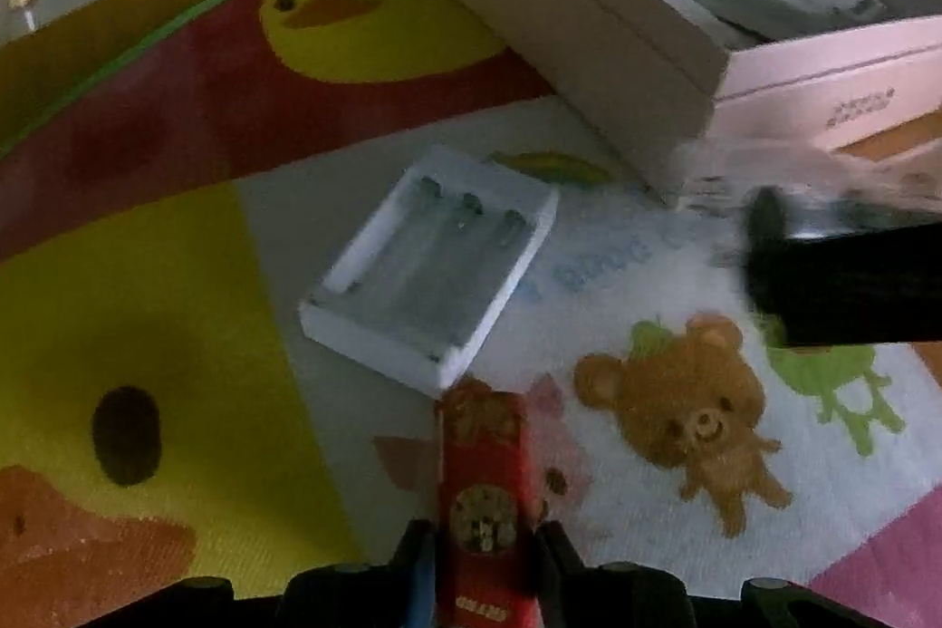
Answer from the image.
<question>Would the charger go between two walls 3 centimeters apart?</question>
<answer>No.</answer>
<question>Identify whichever of the mat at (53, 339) and the red stick lies farther from the camera.</question>
<answer>I think the mat.</answer>
